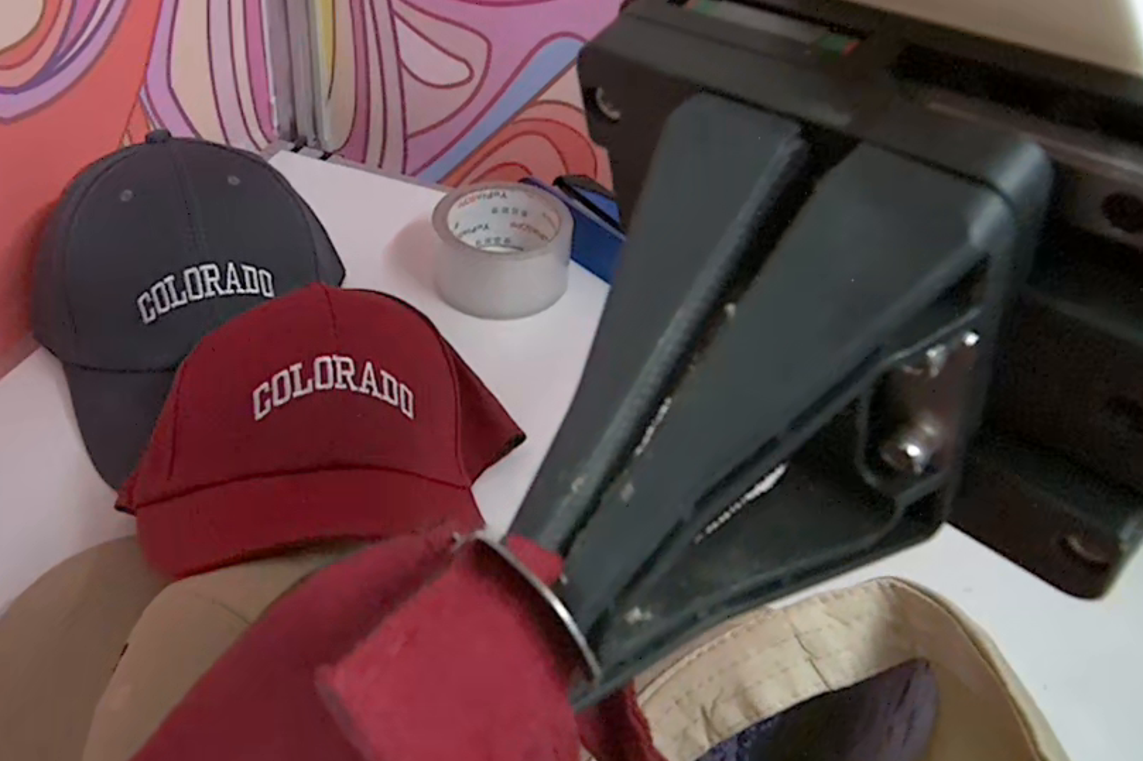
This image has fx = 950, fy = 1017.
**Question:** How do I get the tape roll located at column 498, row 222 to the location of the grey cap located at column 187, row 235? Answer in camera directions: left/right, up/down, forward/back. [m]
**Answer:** left 0.185; down 0.024; back 0.124

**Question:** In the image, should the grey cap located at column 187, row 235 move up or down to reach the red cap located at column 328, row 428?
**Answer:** down

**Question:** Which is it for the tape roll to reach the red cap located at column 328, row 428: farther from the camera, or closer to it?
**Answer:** closer

